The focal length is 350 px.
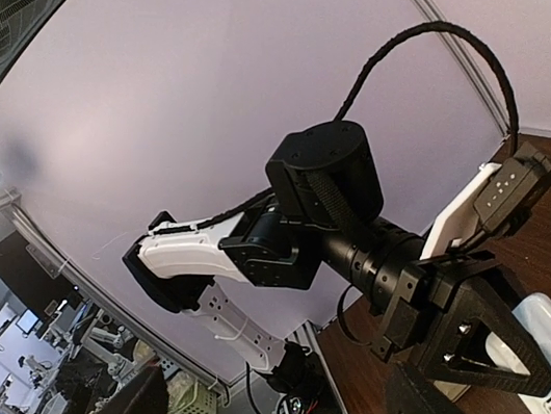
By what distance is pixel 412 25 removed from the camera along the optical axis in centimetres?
70.3

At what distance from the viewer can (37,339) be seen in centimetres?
321.5

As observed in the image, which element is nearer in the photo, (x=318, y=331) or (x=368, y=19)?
(x=368, y=19)

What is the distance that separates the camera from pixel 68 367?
2.989 metres

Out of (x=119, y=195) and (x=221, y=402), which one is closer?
(x=119, y=195)

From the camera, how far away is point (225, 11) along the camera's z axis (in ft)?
2.106

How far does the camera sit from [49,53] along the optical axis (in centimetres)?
59.8

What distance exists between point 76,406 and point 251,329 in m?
2.922

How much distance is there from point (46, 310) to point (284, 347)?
1.906 feet

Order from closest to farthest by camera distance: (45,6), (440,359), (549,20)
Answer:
1. (440,359)
2. (549,20)
3. (45,6)

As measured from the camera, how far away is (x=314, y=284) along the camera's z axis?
0.827 metres

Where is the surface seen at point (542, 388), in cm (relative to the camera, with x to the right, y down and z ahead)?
(14.1, 9.7, 13.3)

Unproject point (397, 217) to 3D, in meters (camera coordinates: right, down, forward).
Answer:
(0.293, 0.027, 0.814)

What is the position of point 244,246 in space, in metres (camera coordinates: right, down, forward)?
(-0.026, 0.033, 0.295)

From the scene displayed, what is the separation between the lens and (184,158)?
70.5cm

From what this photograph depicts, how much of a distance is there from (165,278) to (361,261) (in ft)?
0.997

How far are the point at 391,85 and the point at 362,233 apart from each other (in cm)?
61.4

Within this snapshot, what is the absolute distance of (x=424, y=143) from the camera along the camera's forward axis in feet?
2.549

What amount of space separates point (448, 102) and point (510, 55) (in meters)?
0.203

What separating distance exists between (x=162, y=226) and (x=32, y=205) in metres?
0.471

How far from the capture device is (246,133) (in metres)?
0.712

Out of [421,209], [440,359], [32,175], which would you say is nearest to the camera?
[440,359]
